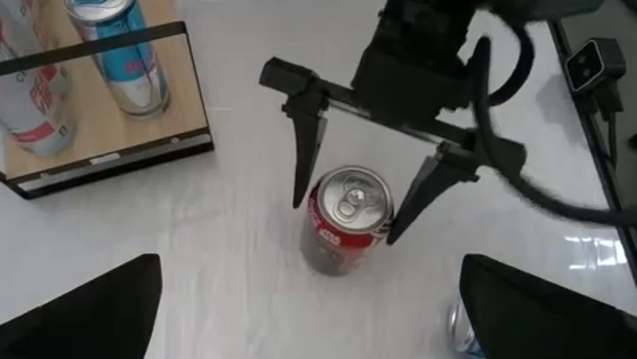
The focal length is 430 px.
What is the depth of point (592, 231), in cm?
43.2
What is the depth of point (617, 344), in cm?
6.3
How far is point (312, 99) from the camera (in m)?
0.295
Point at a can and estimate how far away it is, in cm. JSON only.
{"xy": [351, 204], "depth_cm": 31.3}
